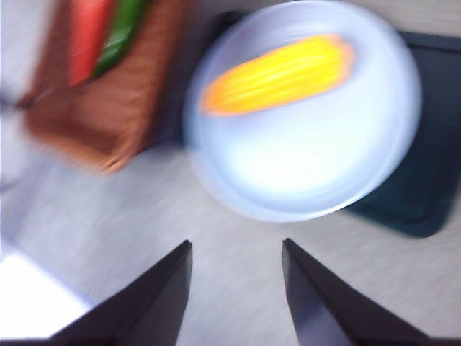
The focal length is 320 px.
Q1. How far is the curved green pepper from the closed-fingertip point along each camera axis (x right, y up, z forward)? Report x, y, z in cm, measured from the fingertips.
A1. [-12.9, 19.2, 25.6]

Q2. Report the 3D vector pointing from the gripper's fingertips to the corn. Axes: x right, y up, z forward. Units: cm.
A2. [5.0, 11.3, 14.7]

